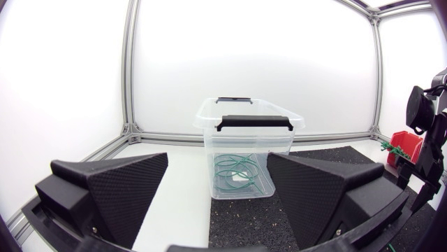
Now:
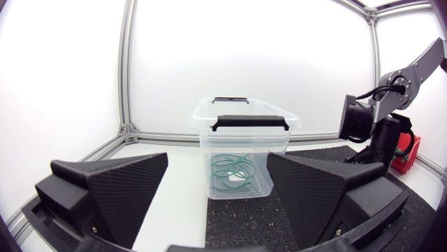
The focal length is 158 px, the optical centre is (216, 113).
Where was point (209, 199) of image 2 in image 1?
[213, 199]
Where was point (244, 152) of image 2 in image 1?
[248, 153]
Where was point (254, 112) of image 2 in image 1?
[258, 112]
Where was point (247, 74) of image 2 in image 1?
[251, 74]
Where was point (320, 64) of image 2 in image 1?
[323, 64]
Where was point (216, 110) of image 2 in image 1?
[220, 111]
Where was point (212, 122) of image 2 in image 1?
[217, 122]
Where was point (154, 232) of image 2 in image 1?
[156, 232]
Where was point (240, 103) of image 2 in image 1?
[244, 104]
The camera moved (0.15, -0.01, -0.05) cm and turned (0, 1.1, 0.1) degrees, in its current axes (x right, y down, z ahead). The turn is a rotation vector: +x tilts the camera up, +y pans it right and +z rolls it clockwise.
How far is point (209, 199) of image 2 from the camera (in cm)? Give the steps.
Match in image 1: (213, 199)
Lens distortion: too large to triangulate
Depth ≈ 29.1 cm
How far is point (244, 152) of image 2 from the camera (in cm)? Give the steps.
Match in image 1: (248, 153)
Lens distortion: small
Corrected for the turn = (248, 153) rotated by (0, -1.1, -0.1) degrees = (245, 153)
Parallax in x = 245 − 244 = 1 px, too small to triangulate
Depth ≈ 26.0 cm
